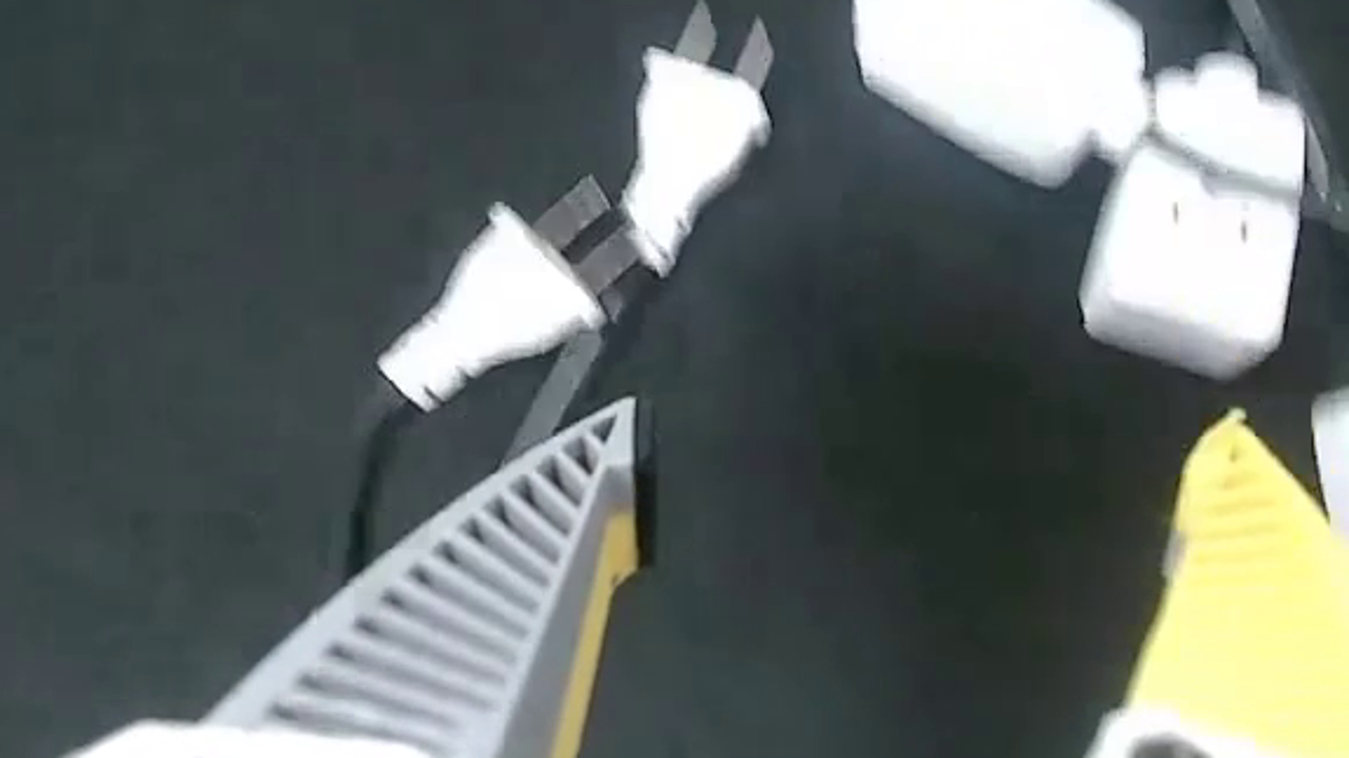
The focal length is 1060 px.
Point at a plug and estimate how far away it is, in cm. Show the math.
Location: (700, 118)
Edge pixels: (640, 131), (751, 148)
Size in pixels = √((751 − 640)² + (148 − 131)²) = 112 px
Physical size ≈ 2.3 cm
Depth = focal length × physical size ÷ size in pixels = 1060 × 2.3 ÷ 112 = 21.8 cm
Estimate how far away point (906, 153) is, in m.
0.216
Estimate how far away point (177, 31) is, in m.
0.229
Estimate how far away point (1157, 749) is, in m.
0.070
